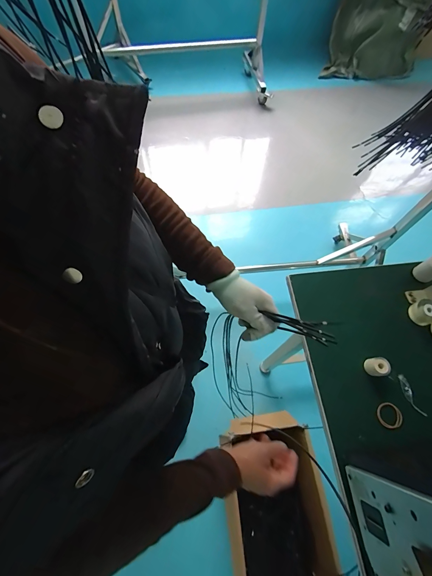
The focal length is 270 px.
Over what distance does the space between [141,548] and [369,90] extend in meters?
2.82

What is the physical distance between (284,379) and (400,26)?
2.51 meters

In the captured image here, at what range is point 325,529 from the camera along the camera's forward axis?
822 mm

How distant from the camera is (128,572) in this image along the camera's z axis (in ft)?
5.41

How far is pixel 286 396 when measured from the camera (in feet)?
3.82

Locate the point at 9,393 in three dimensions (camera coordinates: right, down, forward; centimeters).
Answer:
(-11.0, 5.6, 14.5)

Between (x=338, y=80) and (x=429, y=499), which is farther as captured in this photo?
(x=338, y=80)

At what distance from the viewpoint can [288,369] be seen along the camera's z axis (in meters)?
1.17

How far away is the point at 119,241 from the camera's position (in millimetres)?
148

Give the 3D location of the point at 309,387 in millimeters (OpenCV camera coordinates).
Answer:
(381, 407, 1104)

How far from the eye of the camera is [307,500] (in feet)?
3.02

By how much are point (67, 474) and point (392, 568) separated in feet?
1.51

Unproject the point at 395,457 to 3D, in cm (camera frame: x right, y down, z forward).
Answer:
(30.9, 29.3, 46.7)

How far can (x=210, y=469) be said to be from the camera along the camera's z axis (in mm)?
356

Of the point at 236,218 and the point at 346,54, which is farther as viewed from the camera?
the point at 346,54

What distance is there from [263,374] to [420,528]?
944 mm

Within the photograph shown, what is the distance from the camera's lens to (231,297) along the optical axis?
0.39 metres

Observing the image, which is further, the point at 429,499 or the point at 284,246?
the point at 284,246

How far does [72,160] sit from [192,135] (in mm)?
2127

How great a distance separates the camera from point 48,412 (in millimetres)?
152

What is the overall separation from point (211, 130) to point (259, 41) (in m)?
0.60

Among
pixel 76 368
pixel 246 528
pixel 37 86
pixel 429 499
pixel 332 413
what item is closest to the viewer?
pixel 37 86

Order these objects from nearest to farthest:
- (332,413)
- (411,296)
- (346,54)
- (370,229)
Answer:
(332,413) < (411,296) < (370,229) < (346,54)
